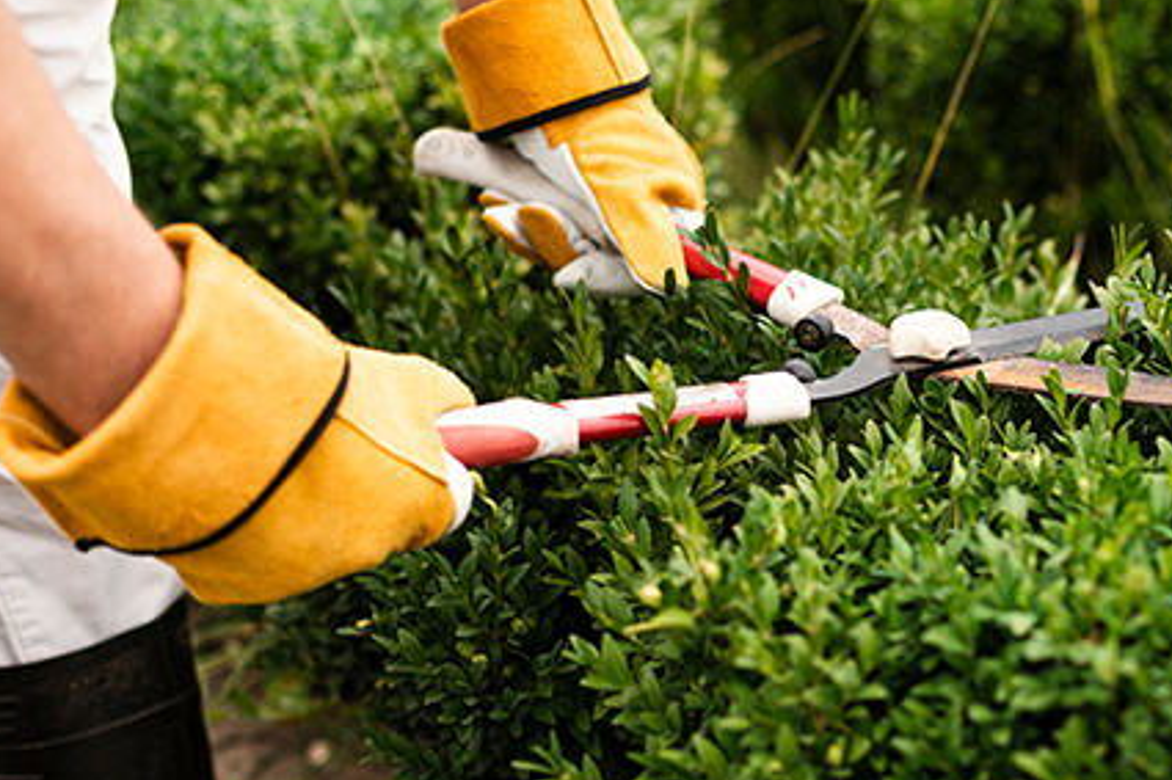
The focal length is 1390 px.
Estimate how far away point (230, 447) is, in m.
0.553
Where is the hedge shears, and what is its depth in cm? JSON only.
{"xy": [812, 329], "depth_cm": 73.4}
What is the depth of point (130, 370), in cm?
54.4
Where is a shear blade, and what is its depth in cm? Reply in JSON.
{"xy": [1134, 392], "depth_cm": 66.2}
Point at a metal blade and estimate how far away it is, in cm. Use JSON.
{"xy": [1029, 337], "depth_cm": 72.5}
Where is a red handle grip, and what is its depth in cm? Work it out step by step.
Pixel: (608, 420)
Edges: (442, 439), (806, 395)
Size in the image = √((806 - 442)² + (439 - 395)²) = 367 px
Real size ≈ 17.0 cm
Distance from the camera = focal length × real size / size in the image = 1390 × 17.0 / 367 = 64.4 cm
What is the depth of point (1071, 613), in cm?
55.5
